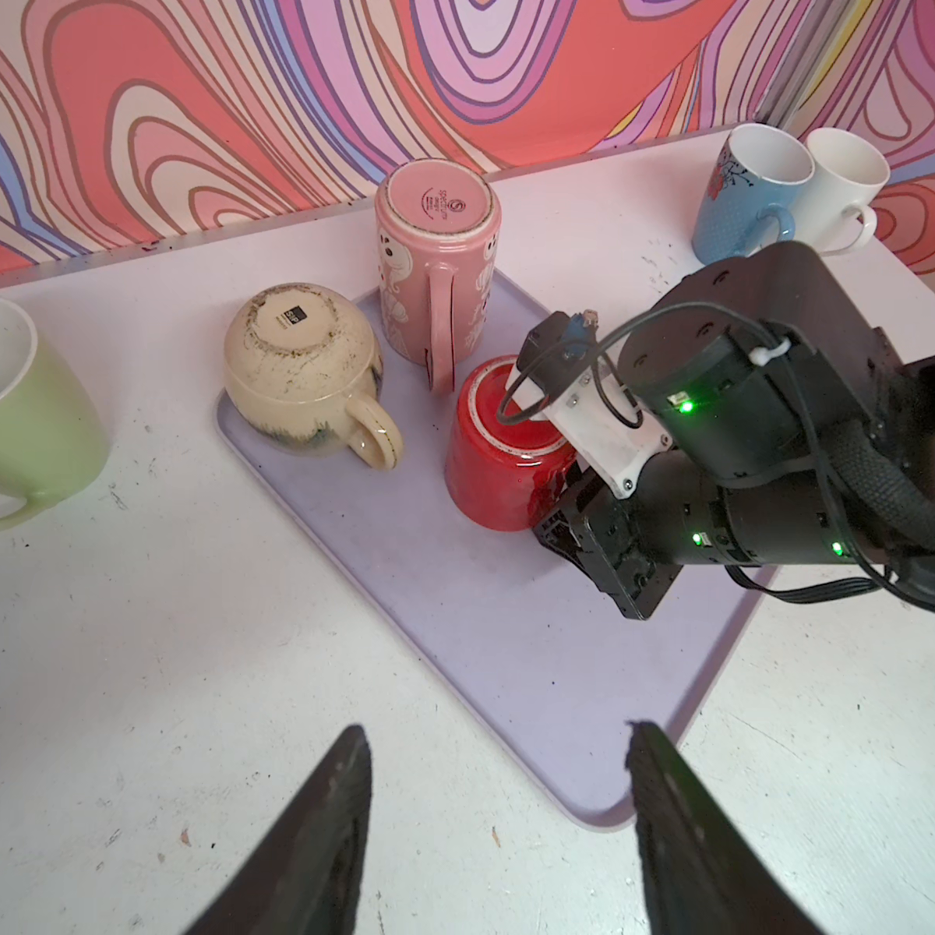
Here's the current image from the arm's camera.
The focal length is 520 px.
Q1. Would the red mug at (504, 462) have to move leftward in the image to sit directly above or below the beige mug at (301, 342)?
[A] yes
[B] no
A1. [A] yes

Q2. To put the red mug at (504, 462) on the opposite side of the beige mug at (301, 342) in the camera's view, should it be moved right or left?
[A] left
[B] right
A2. [A] left

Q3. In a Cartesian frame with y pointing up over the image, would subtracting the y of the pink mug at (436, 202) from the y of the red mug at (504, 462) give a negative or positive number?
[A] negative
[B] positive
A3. [A] negative

